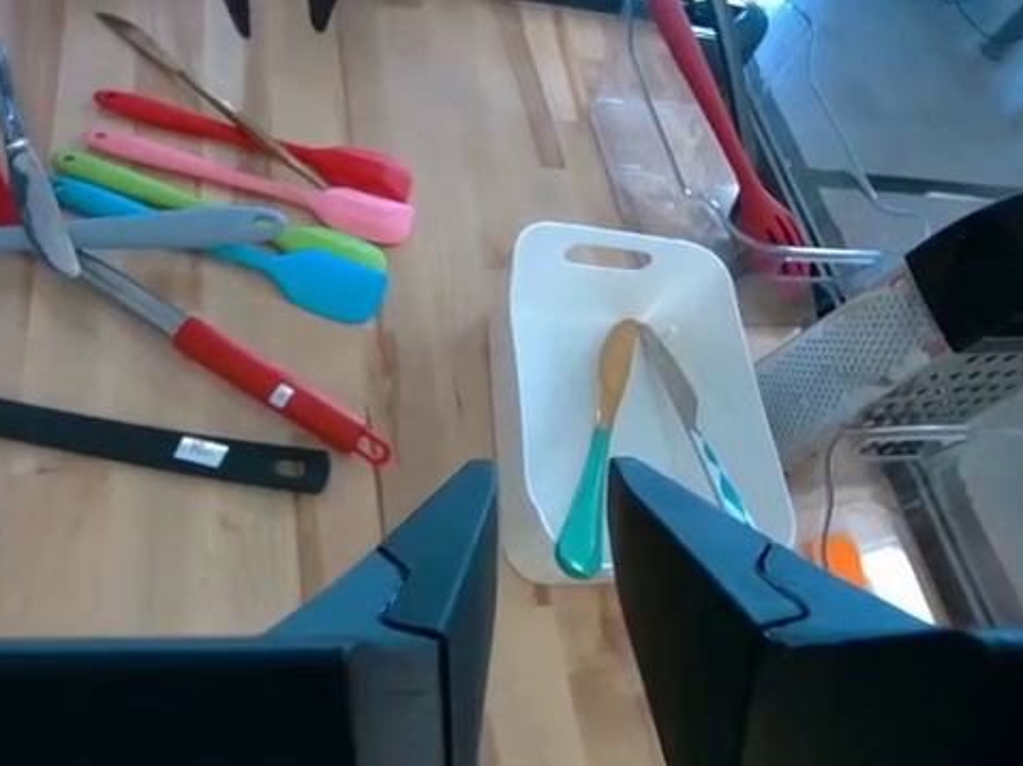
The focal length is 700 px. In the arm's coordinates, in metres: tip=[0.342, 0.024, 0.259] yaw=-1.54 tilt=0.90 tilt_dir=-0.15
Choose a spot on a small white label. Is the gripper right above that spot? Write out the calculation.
Small white label: pixel (200, 452)
Going straight down, the gripper lands at: (394, 686)
Offset right in the picture ~ -0.109 m
Offset up in the picture ~ 0.105 m
Picture right, in the arm's axes = (cos(yaw), sin(yaw)) = (cos(-1.54), sin(-1.54)) = (0.031, -1.000)
Picture up, in the arm's axes = (-sin(yaw), cos(yaw)) = (1.000, 0.031)
Move = offset right * picture right + offset up * picture up = -0.109 * (0.031, -1.000) + 0.105 * (1.000, 0.031) = (0.102, 0.112) m
Target = tip + move = (0.342, 0.024) + (0.102, 0.112) = (0.444, 0.136) m
Length of the move = sqrt(0.102**2 + 0.112**2) = 0.151 m
Lined up (within 0.02 m)? 0.151 >= 0.02, so no
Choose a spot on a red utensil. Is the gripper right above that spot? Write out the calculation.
Red utensil: pixel (354, 167)
Going straight down, the gripper lands at: (394, 686)
Offset right in the picture ~ -0.055 m
Offset up in the picture ~ 0.321 m
Picture right, in the arm's axes = (cos(yaw), sin(yaw)) = (cos(-1.54), sin(-1.54)) = (0.031, -1.000)
Picture up, in the arm's axes = (-sin(yaw), cos(yaw)) = (1.000, 0.031)
Move = offset right * picture right + offset up * picture up = -0.055 * (0.031, -1.000) + 0.321 * (1.000, 0.031) = (0.319, 0.065) m
Target = tip + move = (0.342, 0.024) + (0.319, 0.065) = (0.661, 0.089) m
Length of the move = sqrt(0.319**2 + 0.065**2) = 0.326 m
Lined up (within 0.02 m)? 0.326 >= 0.02, so no
